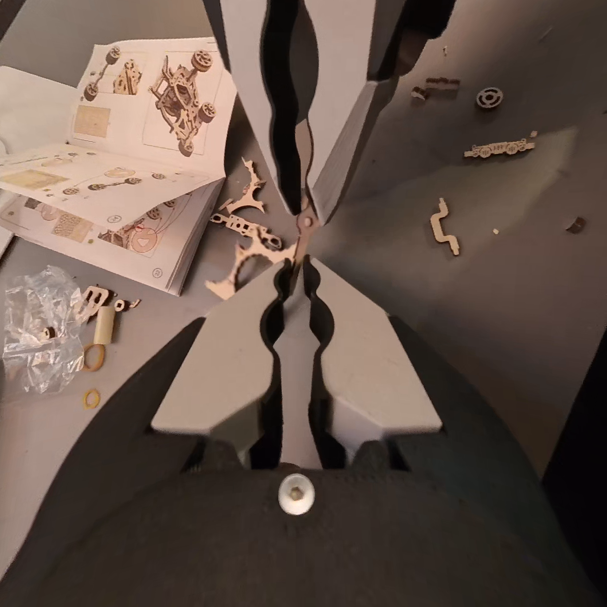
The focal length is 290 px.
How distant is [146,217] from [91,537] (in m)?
0.19

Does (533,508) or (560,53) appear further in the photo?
(560,53)

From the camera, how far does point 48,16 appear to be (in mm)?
285

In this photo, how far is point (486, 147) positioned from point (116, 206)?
204 mm

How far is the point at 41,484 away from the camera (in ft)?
0.65

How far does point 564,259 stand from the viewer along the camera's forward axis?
143 millimetres

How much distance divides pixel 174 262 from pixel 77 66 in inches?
9.64

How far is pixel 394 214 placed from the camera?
6.59 inches

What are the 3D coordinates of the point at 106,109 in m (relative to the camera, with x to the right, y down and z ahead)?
(-0.157, -0.155, 0.223)

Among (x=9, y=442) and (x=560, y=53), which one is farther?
(x=9, y=442)

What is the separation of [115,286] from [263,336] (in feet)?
0.58

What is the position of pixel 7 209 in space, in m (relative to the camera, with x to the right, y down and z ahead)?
(-0.228, -0.073, 0.219)

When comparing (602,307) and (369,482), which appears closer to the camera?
(369,482)

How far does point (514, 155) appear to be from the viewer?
155 millimetres

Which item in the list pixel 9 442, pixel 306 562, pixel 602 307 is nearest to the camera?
pixel 306 562

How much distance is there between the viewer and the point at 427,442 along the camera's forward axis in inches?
2.46

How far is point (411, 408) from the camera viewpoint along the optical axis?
0.07 m

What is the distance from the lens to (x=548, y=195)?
0.15 metres

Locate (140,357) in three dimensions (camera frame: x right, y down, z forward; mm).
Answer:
(-108, 35, 195)

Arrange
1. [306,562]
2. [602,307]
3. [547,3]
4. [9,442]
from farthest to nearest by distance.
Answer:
[9,442], [547,3], [602,307], [306,562]

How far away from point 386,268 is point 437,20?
0.10 m

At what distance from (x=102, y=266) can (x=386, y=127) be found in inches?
8.00

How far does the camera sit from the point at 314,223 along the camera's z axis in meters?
0.15
